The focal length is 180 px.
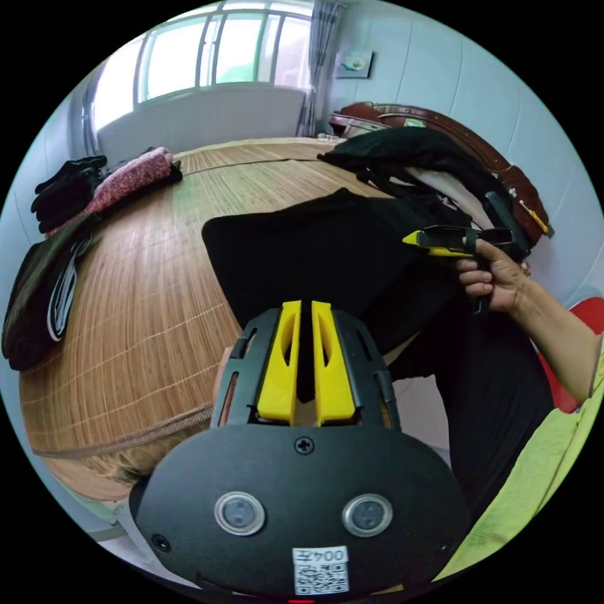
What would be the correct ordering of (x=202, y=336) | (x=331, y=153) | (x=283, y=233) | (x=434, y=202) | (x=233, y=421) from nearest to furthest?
1. (x=233, y=421)
2. (x=202, y=336)
3. (x=283, y=233)
4. (x=434, y=202)
5. (x=331, y=153)

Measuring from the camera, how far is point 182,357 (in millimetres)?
184

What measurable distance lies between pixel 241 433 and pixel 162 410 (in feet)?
0.61

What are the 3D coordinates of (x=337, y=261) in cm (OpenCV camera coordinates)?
(5.3, -7.2, 26.8)

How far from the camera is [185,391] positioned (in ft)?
0.54

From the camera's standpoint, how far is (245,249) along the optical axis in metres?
0.25

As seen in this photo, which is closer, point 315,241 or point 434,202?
point 315,241

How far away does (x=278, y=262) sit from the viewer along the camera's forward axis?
0.25m

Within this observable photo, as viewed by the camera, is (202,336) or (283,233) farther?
(283,233)

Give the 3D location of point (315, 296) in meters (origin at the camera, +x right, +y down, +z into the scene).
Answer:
(0.015, -0.016, 0.229)

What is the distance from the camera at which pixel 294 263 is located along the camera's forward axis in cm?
25.4

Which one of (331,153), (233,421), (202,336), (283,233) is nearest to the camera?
(233,421)

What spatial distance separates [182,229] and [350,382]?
0.44m

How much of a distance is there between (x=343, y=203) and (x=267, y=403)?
43.7 centimetres

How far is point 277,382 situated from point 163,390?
18.8 cm

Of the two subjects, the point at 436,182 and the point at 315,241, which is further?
the point at 436,182

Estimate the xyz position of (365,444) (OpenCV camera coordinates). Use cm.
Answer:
(2.0, 4.4, 4.5)

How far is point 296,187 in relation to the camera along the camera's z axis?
48.9cm

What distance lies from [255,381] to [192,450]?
38mm

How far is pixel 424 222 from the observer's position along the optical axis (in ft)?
1.38

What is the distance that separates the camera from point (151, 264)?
260 millimetres

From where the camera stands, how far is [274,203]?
1.331 ft

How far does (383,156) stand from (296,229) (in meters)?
0.75
